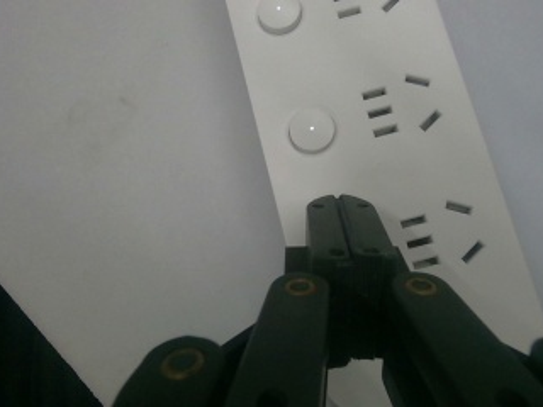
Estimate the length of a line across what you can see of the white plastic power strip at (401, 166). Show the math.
True span ≈ 6.6 cm
Edges: (279, 208), (483, 139)
Apparent span = √((483 − 279)² + (208 − 139)²) = 215 px
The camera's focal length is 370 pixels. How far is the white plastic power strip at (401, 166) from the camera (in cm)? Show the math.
Distance = focal length × true span ÷ apparent span = 370 × 6.6 ÷ 215 = 11.4 cm
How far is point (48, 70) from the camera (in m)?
0.157
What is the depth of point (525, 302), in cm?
10.5
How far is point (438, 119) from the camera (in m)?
0.113
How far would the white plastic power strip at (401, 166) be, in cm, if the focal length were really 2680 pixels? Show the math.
Distance = focal length × true span ÷ apparent span = 2680 × 6.6 ÷ 215 = 82.3 cm
